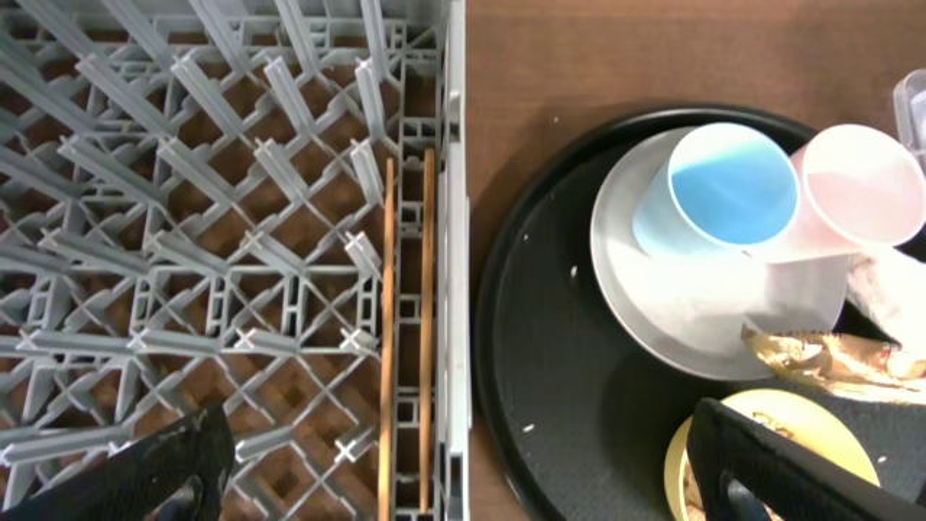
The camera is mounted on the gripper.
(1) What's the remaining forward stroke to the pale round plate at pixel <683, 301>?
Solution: Approx. 223 mm
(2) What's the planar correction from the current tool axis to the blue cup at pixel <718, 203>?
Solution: 165 mm to the right, 28 mm down
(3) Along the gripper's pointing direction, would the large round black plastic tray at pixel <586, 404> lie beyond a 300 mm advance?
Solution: No
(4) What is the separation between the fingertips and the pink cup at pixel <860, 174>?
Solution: Approx. 313 mm
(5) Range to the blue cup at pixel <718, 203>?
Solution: Approx. 304 mm
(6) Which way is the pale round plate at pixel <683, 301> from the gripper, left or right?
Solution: Right
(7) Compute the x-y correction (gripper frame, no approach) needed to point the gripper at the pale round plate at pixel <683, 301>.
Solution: 160 mm to the right, 105 mm down
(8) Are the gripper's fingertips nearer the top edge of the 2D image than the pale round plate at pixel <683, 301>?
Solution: No
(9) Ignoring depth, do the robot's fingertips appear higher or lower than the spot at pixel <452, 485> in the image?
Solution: Higher
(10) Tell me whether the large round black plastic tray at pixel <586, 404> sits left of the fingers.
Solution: No
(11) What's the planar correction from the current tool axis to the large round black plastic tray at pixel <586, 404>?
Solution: 85 mm to the right, 158 mm down
